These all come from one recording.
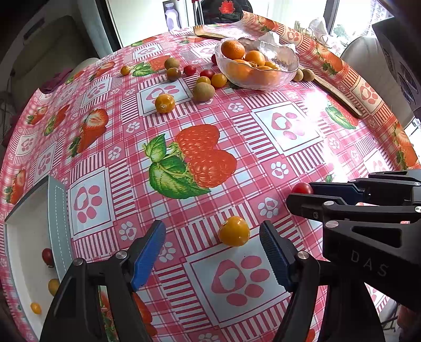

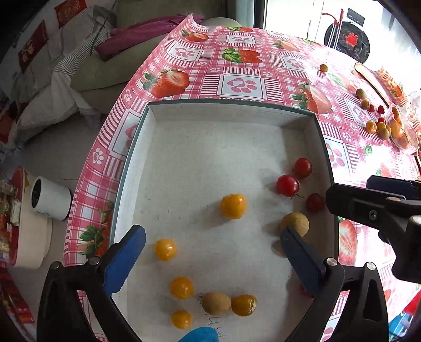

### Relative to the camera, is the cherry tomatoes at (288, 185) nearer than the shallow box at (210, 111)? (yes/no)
yes

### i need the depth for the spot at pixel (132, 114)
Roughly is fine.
around 0.19m

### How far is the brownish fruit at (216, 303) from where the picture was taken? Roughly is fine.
around 0.11m

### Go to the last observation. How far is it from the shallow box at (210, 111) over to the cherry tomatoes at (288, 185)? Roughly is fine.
around 0.12m

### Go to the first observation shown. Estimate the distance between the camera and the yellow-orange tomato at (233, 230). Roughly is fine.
around 0.11m

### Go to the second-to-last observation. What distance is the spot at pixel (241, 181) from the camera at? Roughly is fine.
around 0.15m

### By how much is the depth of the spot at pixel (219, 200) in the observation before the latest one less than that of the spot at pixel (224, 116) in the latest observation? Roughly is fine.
0.05m

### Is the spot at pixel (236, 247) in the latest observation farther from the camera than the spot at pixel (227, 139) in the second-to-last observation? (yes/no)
no

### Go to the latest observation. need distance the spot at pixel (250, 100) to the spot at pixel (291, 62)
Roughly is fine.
around 0.19m

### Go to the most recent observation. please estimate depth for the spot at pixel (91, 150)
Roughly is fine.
around 0.13m

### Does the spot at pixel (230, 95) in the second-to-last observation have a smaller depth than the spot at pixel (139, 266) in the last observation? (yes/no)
no

